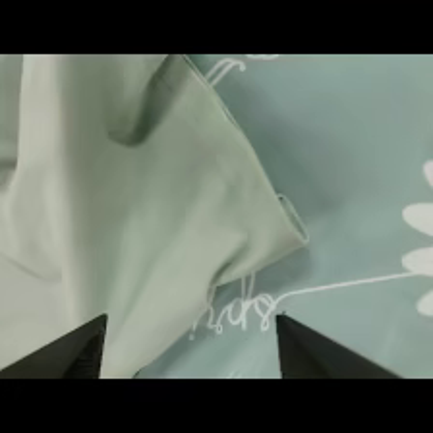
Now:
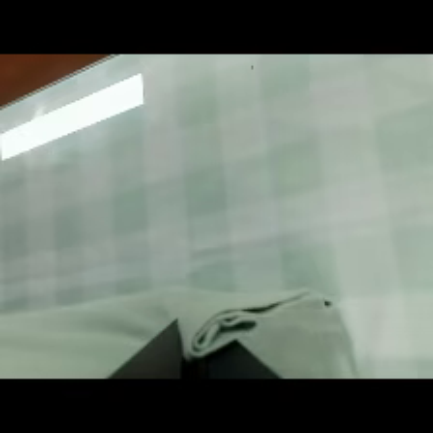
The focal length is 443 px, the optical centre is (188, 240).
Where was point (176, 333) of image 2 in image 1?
on the gripper
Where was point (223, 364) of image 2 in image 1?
on the gripper
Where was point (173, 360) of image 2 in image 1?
on the gripper
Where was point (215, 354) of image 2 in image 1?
on the gripper
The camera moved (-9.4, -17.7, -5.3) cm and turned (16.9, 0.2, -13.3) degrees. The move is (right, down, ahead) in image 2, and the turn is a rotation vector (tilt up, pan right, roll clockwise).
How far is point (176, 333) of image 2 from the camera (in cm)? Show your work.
Match in image 1: it moves with the camera, so can't triangulate
Estimated depth ~ 17.0 cm
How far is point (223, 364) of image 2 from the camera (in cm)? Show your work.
Match in image 1: it moves with the camera, so can't triangulate
Estimated depth ~ 14.2 cm
